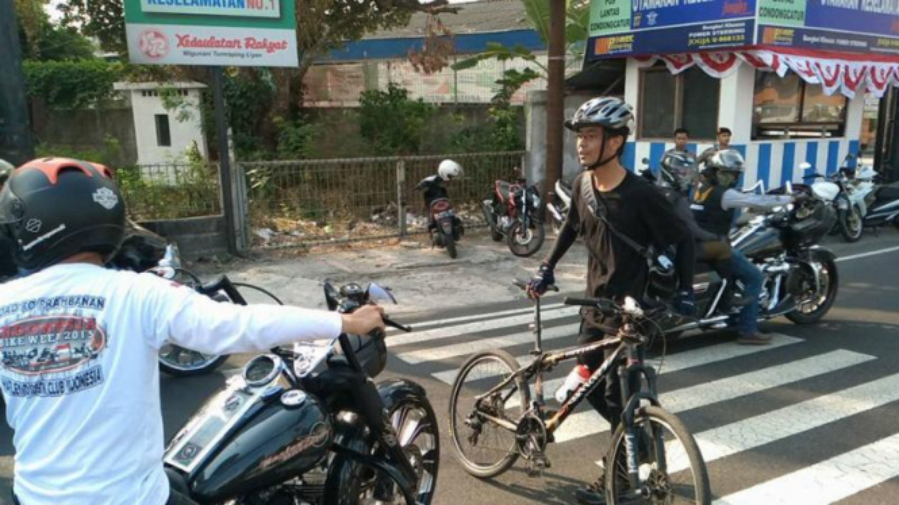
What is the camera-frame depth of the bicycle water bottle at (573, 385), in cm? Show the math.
Edges: (588, 367), (555, 399)
Real span across the line of sight ≈ 22.4 cm
Apparent span = √((588 - 555)² + (399 - 367)²) = 46 px
Focal length ≈ 730 px
Distance from the camera = focal length × real span / apparent span = 730 × 22.4 / 46 = 355.5 cm
